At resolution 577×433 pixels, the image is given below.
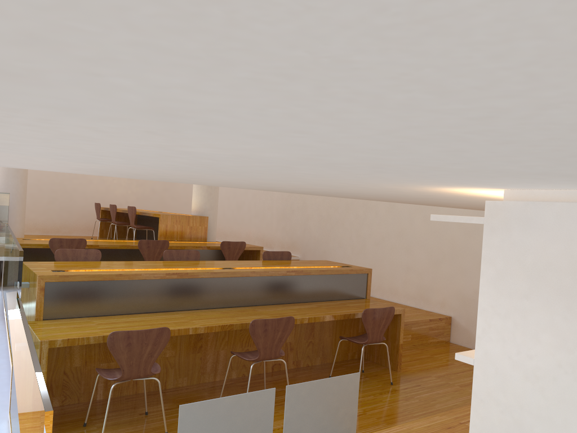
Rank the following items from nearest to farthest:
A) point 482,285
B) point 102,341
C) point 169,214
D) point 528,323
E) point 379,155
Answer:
1. point 379,155
2. point 528,323
3. point 482,285
4. point 102,341
5. point 169,214

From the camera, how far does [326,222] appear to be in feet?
26.6

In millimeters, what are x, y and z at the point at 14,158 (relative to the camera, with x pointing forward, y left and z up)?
(1196, 656, 138)

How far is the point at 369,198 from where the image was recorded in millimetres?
2353

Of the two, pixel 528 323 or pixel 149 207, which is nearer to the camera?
pixel 528 323

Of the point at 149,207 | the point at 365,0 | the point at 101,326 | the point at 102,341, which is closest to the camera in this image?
the point at 365,0

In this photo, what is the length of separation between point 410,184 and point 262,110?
840mm

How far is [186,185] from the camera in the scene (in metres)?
11.3

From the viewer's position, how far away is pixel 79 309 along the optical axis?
141 inches

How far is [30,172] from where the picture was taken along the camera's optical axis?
31.0 feet

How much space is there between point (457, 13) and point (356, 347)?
17.0 feet

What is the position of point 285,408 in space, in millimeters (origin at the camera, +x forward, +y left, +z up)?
(2283, 12, -876)

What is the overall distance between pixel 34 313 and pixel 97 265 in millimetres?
726

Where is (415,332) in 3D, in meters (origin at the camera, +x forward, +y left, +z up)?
(5.69, -1.44, -1.32)

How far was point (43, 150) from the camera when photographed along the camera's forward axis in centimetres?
91

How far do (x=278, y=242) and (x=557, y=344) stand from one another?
821 cm

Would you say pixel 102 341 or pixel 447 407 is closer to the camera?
pixel 102 341

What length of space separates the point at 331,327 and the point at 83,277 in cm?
241

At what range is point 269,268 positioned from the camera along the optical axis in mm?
4783

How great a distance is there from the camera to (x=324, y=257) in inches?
319

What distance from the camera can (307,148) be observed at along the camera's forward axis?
64cm

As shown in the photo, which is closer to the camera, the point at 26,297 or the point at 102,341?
the point at 102,341

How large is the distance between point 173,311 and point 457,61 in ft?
13.0
